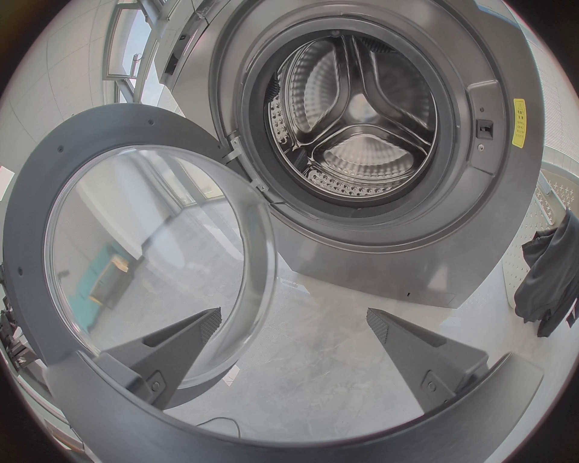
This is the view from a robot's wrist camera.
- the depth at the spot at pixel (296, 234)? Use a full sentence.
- The spot at pixel (296, 234) sits 408 mm from the camera.
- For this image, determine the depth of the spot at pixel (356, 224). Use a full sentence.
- The camera sees the spot at pixel (356, 224) at a depth of 276 mm.
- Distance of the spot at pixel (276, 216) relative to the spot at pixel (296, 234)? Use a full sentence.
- Taking depth into account, the spot at pixel (296, 234) and the spot at pixel (276, 216) are 69 mm apart.
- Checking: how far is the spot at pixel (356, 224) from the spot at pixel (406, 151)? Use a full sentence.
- Taking depth into account, the spot at pixel (356, 224) and the spot at pixel (406, 151) are 315 mm apart.
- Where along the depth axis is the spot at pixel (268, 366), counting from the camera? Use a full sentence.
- The spot at pixel (268, 366) appears at a camera distance of 411 mm.
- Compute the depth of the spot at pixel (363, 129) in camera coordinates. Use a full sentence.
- The distance between the lens and the spot at pixel (363, 129) is 378 mm.
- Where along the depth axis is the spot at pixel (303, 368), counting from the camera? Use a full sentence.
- The camera is separated from the spot at pixel (303, 368) by 372 mm.
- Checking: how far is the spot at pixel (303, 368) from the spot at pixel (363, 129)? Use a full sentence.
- Taking depth into account, the spot at pixel (303, 368) and the spot at pixel (363, 129) are 721 mm apart.
